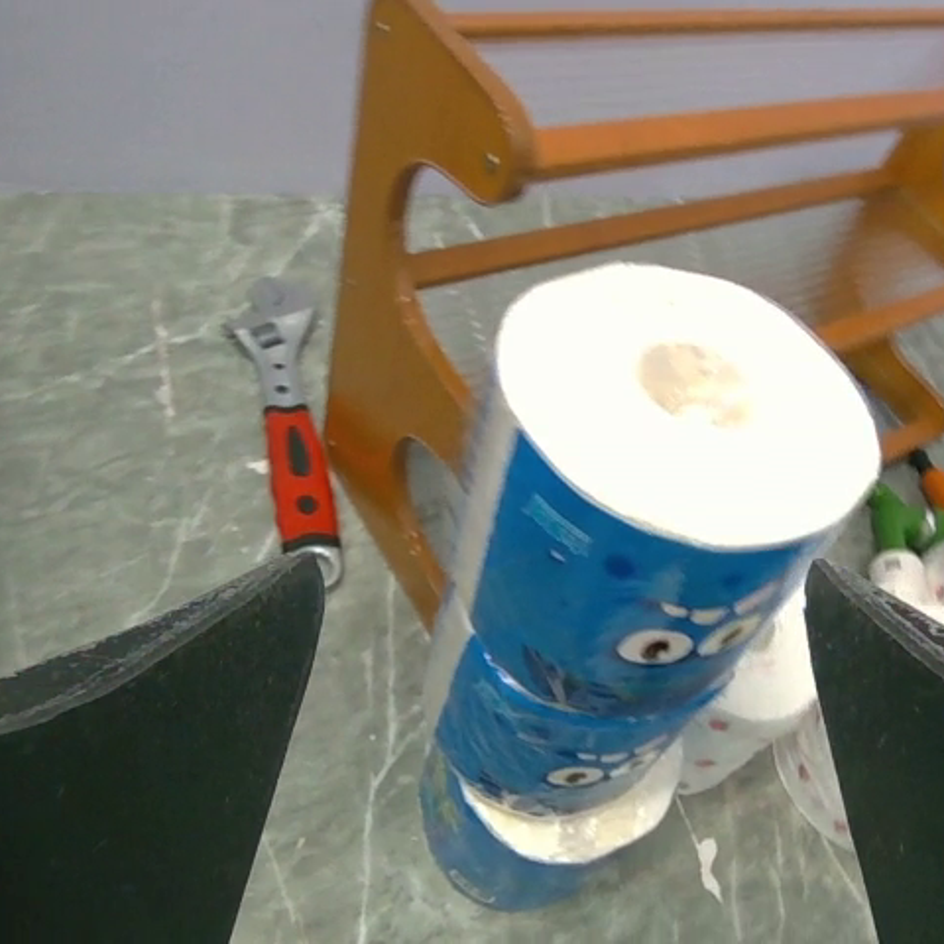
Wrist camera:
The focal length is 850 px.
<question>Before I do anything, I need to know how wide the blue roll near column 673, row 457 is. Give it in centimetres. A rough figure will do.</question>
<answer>~10 centimetres.</answer>
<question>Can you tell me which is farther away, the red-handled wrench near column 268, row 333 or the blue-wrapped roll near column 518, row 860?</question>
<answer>The red-handled wrench.</answer>
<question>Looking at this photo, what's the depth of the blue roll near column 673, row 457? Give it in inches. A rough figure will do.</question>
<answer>~9 inches.</answer>
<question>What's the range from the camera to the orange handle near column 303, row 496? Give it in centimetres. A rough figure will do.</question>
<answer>~52 centimetres.</answer>
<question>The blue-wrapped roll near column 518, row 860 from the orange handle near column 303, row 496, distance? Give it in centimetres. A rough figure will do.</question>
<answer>~26 centimetres.</answer>
